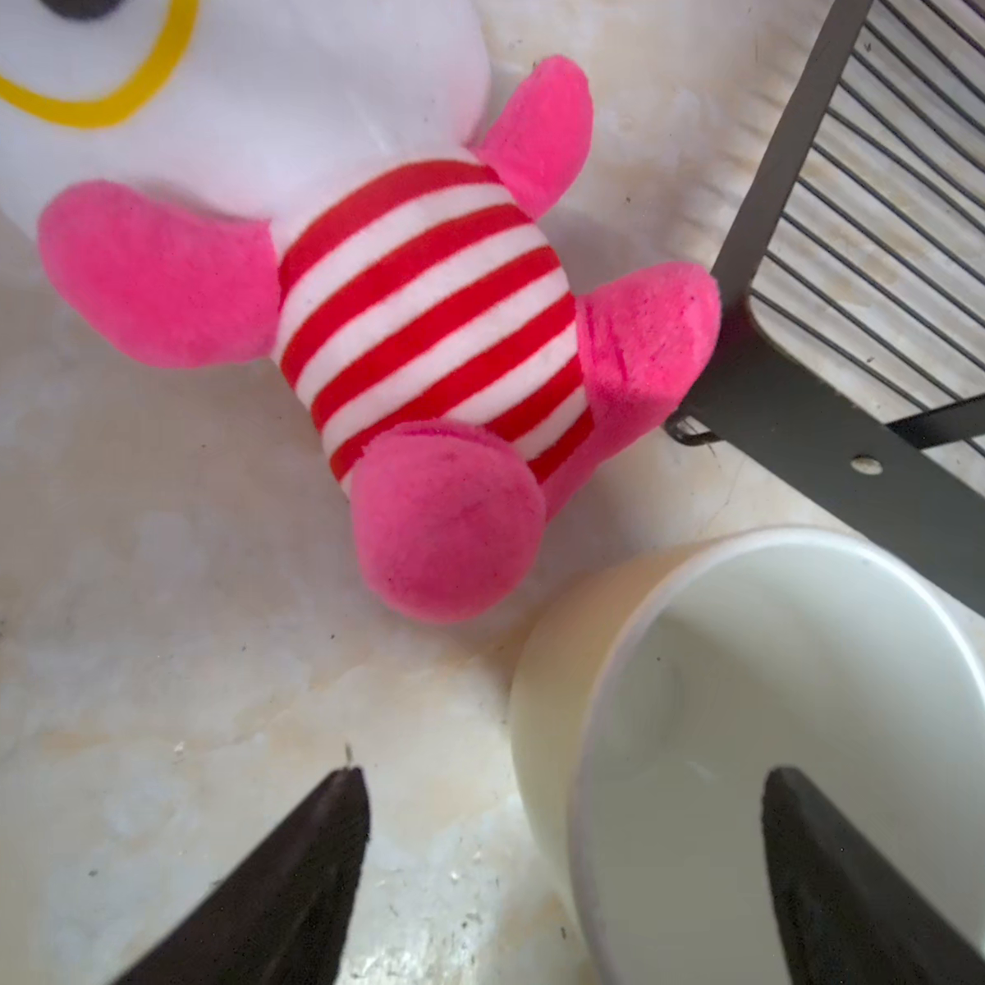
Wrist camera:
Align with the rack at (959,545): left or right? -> right
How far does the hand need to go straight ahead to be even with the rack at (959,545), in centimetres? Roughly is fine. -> 8
